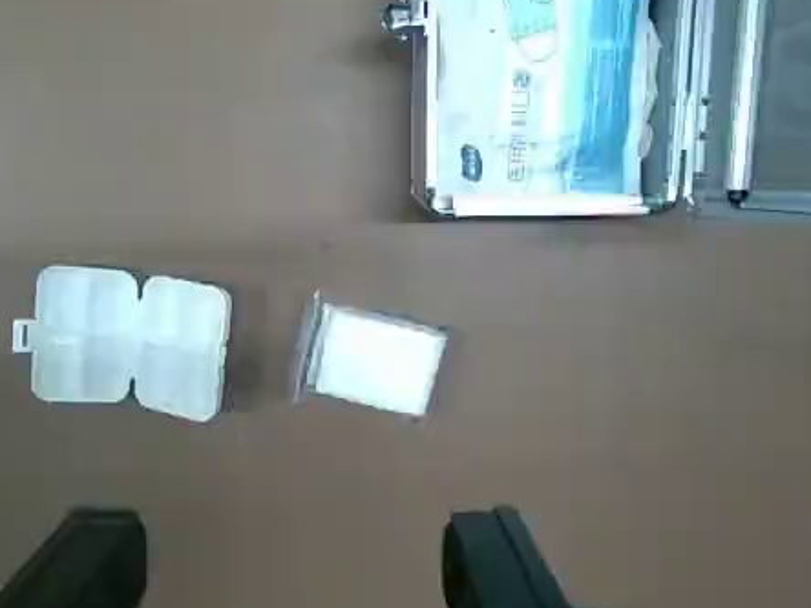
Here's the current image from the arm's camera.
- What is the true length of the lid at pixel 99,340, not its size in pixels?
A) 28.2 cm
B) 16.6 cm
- B
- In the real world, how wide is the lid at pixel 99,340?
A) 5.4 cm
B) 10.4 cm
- B
